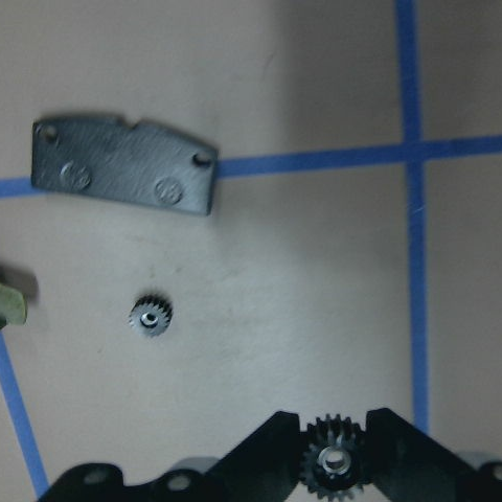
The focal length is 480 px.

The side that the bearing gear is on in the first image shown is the left.
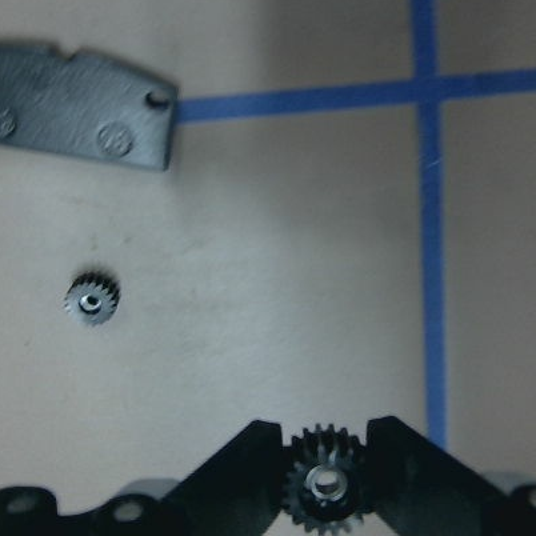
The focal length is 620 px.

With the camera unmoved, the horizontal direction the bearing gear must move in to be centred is right.
